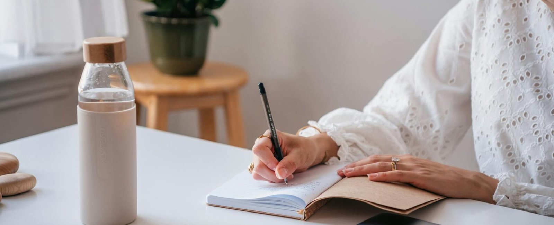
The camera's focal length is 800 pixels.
Is the black pen at (271, 126) at less than 300cm from the camera?
Yes.
Is the surface at (495, 25) at a shallower depth than the green ceramic plant pot at (177, 43)?
Yes.
camera to the open notebook at (315, 193) distance pls
Along the camera's viewing axis, the open notebook at (315, 193) is 96.6cm out.
I'd like the distance from the camera to the bamboo bottle lid at (104, 50).
The bamboo bottle lid at (104, 50) is at a depth of 85.1cm.
Give the range difference of the surface at (261, 24) relative to the surface at (411, 19).
The additional distance from the camera to the surface at (261, 24), beyond the surface at (411, 19), is 32.9cm.
What's the camera depth reading for the surface at (348, 152)?
Along the camera's viewing axis, the surface at (348, 152) is 114.7cm out.
